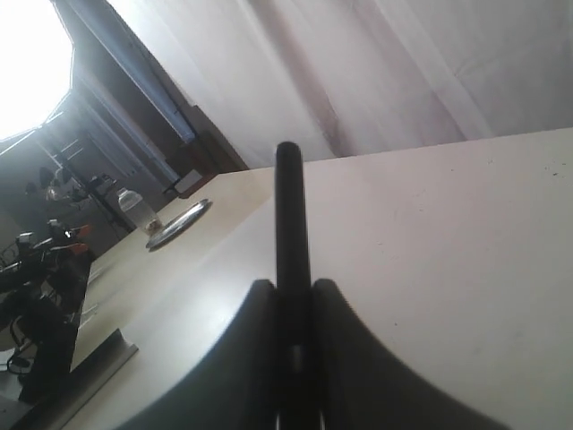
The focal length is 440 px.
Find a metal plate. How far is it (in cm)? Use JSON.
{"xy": [177, 224], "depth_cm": 157.7}
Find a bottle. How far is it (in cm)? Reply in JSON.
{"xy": [134, 206], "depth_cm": 177.8}
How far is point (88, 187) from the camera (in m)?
3.60
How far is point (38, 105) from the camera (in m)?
2.38
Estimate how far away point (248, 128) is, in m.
1.78
